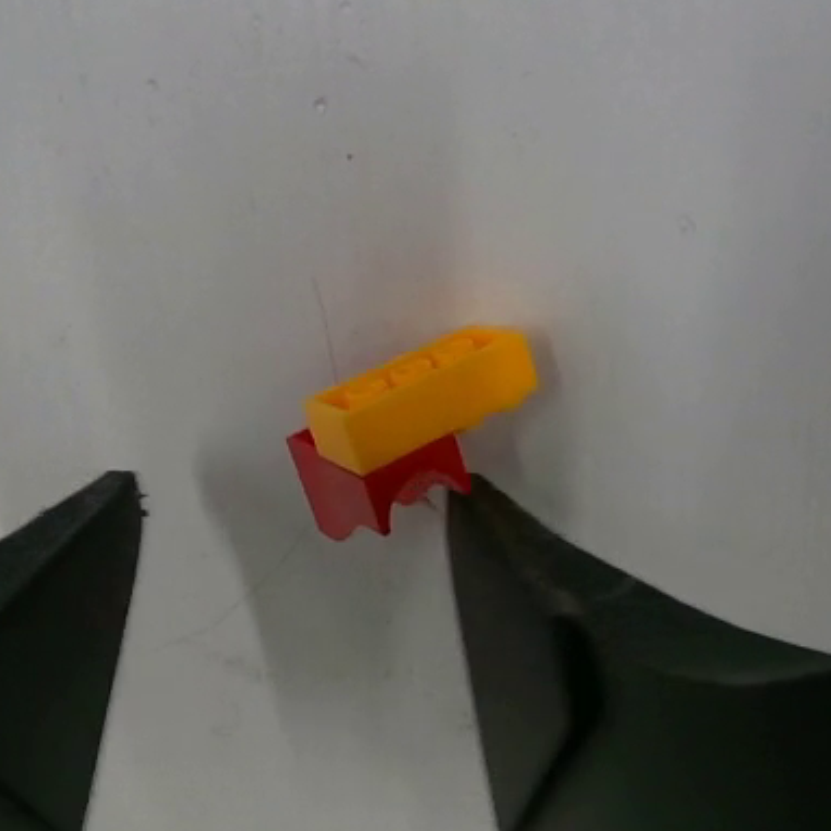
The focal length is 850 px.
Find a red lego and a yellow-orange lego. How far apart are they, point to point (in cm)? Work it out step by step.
Red lego: at (346, 500), depth ≈ 13.6 cm
Yellow-orange lego: at (428, 395), depth ≈ 12.5 cm
Difference in the image plane ≈ 2.0 cm
Depth difference = 13.6 - 12.5 = 1.1 cm
Distance = √(difference in the image plane² + depth difference²) = √(2.0² + 1.1²) = 2.3 cm
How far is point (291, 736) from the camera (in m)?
0.195
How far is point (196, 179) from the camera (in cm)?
14.2
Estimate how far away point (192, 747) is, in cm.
20.7
